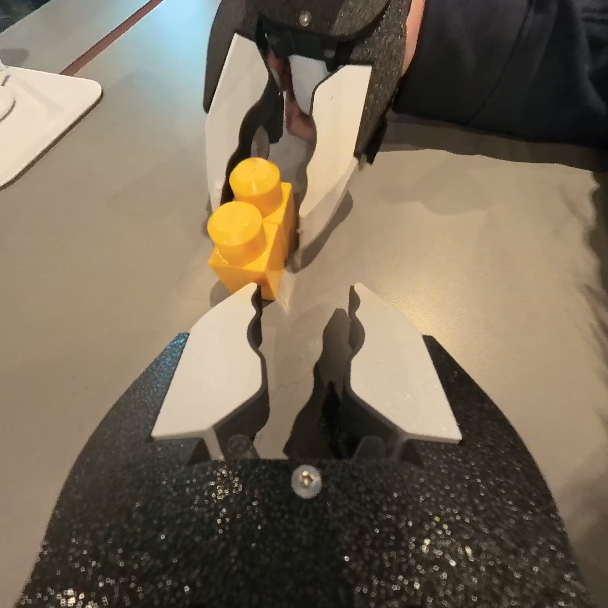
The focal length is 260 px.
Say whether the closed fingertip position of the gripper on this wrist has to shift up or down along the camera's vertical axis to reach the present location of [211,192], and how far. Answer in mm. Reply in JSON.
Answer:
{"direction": "up", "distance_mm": 60}

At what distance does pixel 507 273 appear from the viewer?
166 mm

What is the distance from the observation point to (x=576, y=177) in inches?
7.61

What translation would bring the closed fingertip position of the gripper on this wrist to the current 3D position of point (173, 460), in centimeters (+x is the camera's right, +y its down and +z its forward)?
(-3.0, 4.4, -8.8)

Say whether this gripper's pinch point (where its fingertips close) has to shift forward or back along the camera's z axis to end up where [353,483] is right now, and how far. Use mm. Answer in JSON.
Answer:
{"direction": "back", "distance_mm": 95}

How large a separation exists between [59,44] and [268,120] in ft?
1.288

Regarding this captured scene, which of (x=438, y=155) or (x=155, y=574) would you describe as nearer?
(x=155, y=574)

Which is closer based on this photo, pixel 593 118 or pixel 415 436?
pixel 415 436

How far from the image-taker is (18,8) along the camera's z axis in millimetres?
1888

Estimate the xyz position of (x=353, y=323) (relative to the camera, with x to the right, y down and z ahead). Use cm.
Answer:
(2.0, 0.8, 10.4)

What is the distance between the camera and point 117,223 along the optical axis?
20.0cm

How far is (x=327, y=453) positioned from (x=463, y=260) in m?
0.148

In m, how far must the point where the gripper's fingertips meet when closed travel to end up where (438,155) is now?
0.171

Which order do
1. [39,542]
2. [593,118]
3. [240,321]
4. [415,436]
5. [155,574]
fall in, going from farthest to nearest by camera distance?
1. [593,118]
2. [39,542]
3. [240,321]
4. [415,436]
5. [155,574]

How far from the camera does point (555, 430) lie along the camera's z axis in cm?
13.0

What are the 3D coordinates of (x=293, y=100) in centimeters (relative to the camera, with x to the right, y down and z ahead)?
(-0.7, -13.8, 17.3)

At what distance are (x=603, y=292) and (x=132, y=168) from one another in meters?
0.359

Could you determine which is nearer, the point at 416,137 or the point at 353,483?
the point at 353,483

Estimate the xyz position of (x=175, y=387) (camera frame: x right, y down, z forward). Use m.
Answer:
(-0.037, 0.024, 0.072)

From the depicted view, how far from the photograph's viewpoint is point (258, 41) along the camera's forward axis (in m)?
0.137

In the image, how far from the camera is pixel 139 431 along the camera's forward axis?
0.202ft

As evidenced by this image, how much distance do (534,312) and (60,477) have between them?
11.02 inches

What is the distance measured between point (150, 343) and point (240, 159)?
12.5 cm

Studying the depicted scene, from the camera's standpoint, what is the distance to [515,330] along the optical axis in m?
0.151

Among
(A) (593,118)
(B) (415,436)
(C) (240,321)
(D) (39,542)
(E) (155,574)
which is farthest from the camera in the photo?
(A) (593,118)

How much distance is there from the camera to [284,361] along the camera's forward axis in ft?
0.496

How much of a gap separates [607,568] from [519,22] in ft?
0.976
